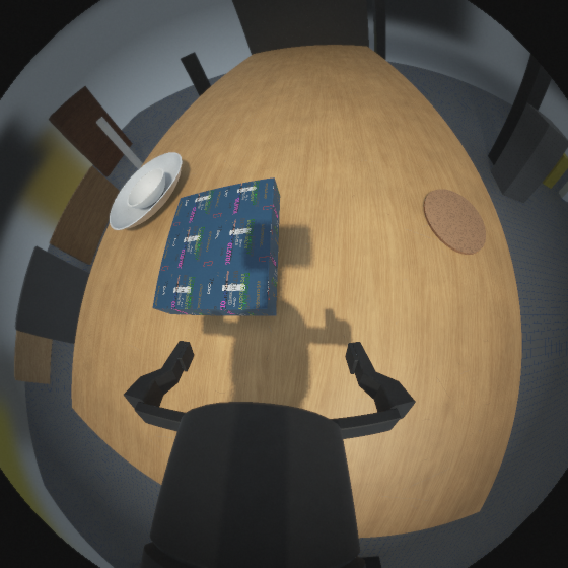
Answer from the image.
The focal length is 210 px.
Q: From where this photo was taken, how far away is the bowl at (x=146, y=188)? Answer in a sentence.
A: Measured from the camera, the bowl at (x=146, y=188) is 30.5 centimetres away.
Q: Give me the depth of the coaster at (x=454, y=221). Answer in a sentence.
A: From where the picture was taken, the coaster at (x=454, y=221) is about 18.9 centimetres away.
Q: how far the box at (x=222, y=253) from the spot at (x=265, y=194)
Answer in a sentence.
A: The direct distance between the box at (x=222, y=253) and the spot at (x=265, y=194) works out to 7.8 centimetres.
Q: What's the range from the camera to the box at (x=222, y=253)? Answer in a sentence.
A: The camera is separated from the box at (x=222, y=253) by 19.7 centimetres.
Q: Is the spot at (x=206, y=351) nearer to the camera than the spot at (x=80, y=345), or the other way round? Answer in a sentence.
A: In this photo, of the spot at (x=80, y=345) and the spot at (x=206, y=351), the one closer to the camera is the spot at (x=206, y=351).
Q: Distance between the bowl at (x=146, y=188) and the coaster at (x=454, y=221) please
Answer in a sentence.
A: The straight-line distance between the bowl at (x=146, y=188) and the coaster at (x=454, y=221) is 49.0 centimetres.
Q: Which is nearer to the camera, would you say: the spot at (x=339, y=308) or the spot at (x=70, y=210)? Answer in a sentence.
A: When the spot at (x=339, y=308) and the spot at (x=70, y=210) are compared by distance to the camera, the closer is the spot at (x=339, y=308).
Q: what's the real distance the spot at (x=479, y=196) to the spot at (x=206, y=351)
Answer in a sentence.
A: Measured in 3D, the distance from the spot at (x=479, y=196) to the spot at (x=206, y=351) is 42.1 centimetres.
